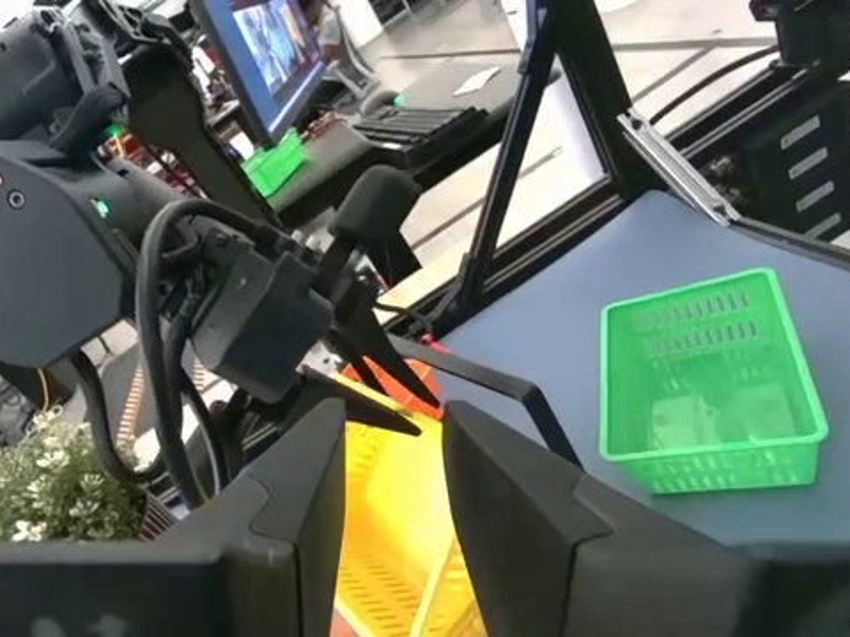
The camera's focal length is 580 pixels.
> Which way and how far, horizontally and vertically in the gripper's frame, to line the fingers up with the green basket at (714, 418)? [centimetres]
right by 24.2; down by 13.8
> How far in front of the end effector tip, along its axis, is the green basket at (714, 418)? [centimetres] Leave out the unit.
24.7
